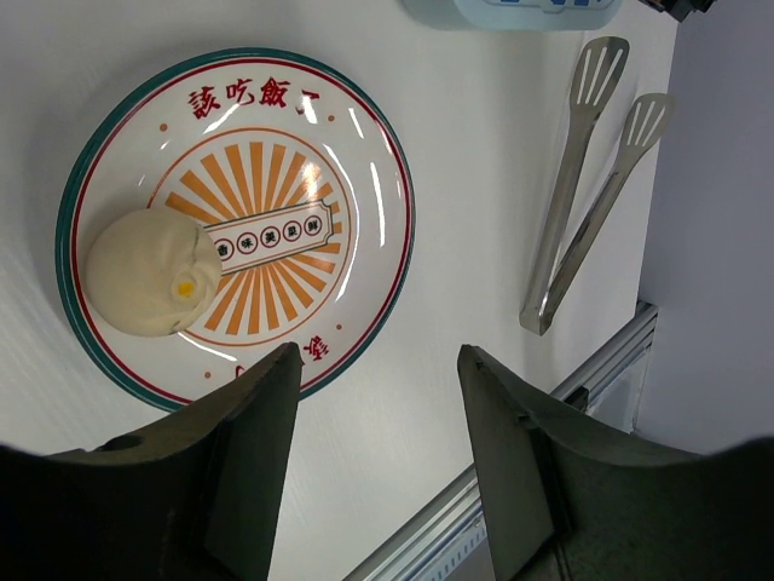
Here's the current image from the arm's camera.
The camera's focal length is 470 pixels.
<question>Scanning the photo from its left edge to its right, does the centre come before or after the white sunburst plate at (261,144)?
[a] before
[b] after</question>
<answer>[b] after</answer>
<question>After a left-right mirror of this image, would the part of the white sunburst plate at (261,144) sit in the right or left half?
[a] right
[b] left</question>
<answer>[a] right</answer>
